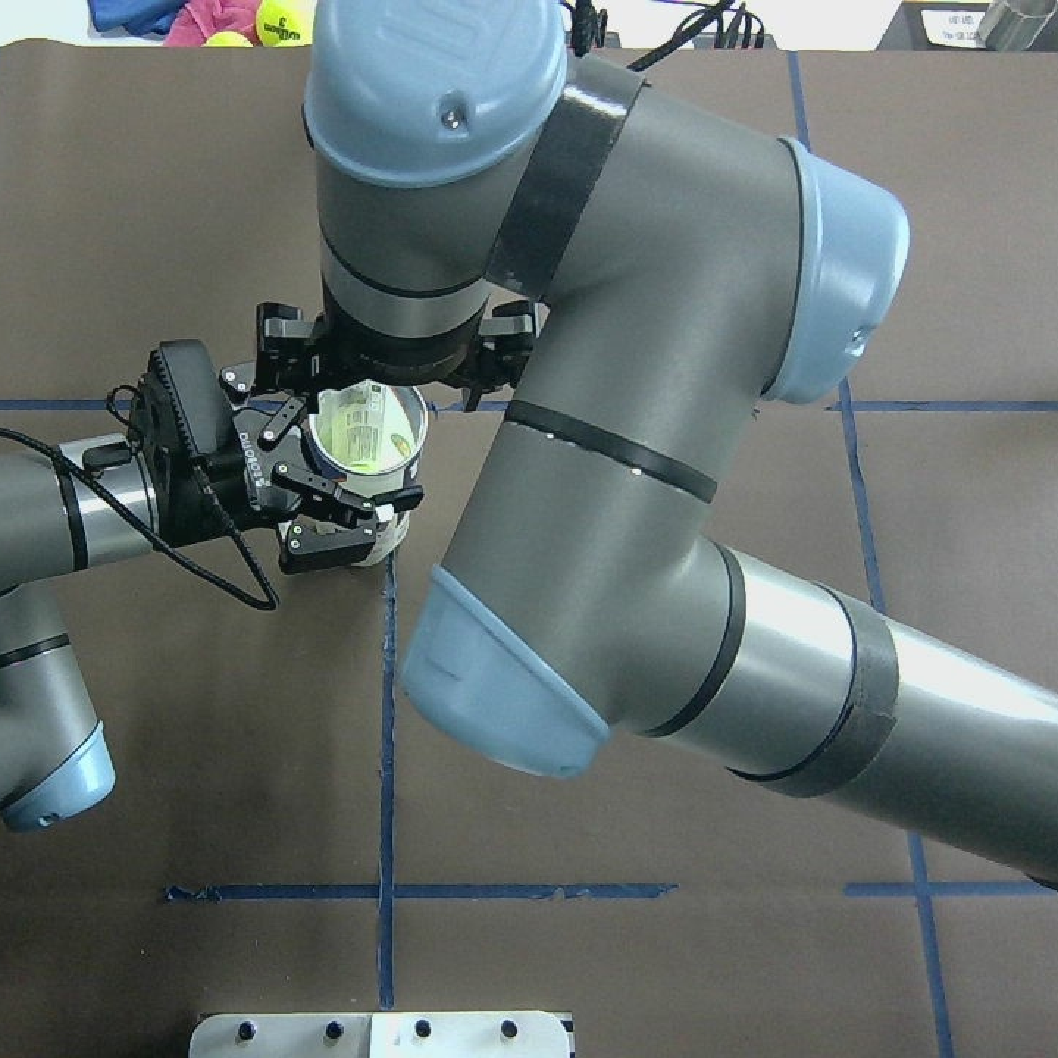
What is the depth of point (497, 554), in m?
0.32
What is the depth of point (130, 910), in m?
0.75
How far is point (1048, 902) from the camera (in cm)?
76.0
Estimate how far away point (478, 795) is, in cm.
78.3
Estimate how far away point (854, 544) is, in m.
0.85
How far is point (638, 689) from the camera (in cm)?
33.4
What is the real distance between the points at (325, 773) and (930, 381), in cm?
62.2
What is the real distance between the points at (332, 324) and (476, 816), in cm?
44.5
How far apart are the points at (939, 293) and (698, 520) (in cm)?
74.9
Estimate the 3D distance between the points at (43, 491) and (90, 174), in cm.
53.2
